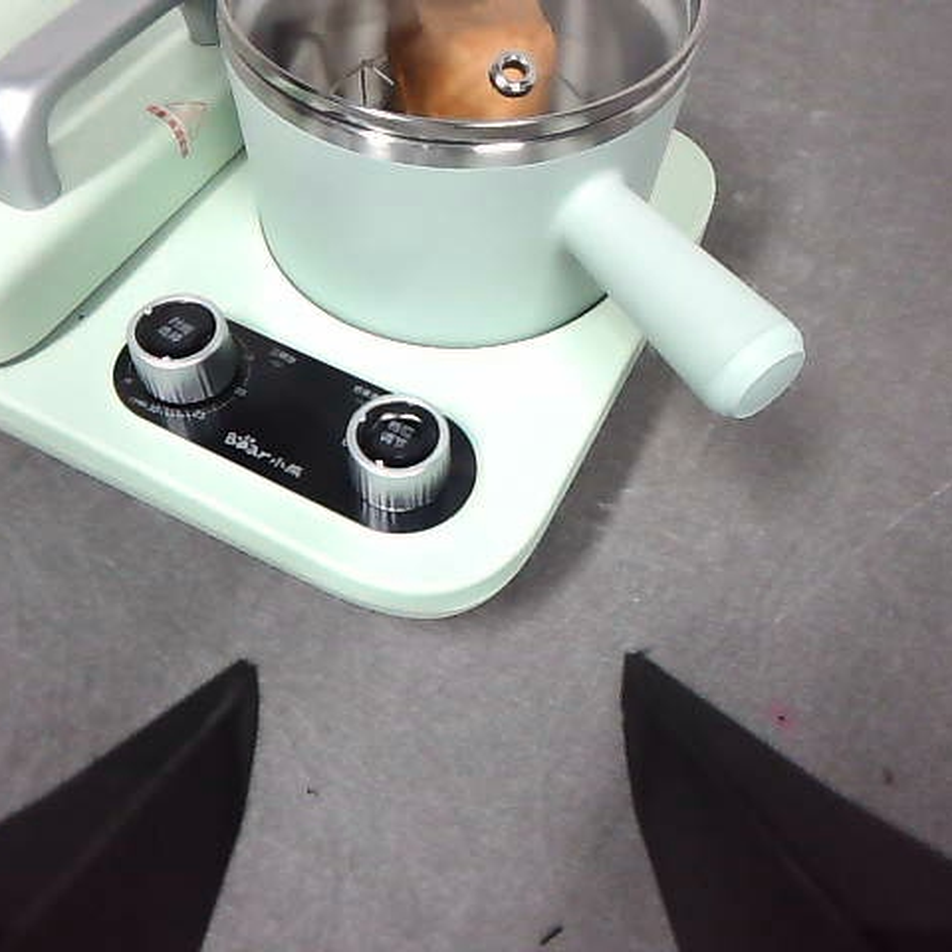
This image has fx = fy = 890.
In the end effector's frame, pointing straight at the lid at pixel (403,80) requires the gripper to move up.
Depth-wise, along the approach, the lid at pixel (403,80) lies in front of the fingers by 24 cm.
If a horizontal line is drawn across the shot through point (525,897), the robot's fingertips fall above it.
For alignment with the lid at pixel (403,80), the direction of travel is left.
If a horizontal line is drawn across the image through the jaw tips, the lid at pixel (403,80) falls above it.
